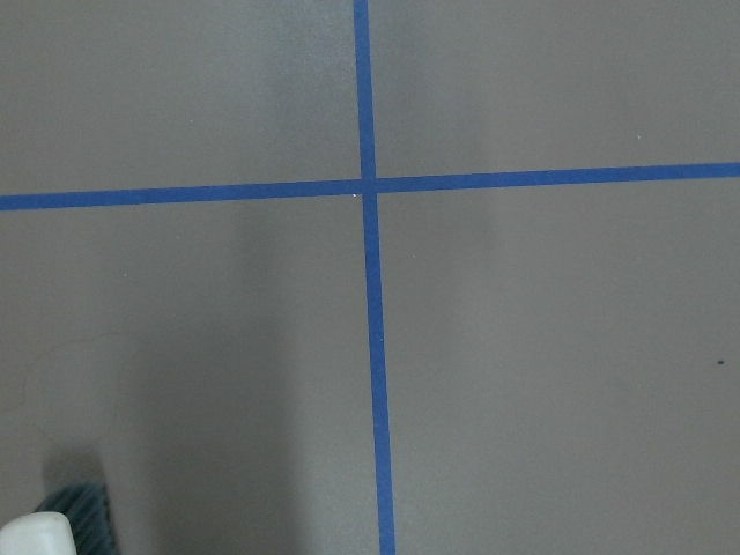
the spot at 487,343 z distance from camera	35.2 cm
the spot at 311,405 z distance from camera	34.7 cm
the spot at 363,170 camera depth	35.5 cm
viewer distance to the spot at 370,245	35.3 cm
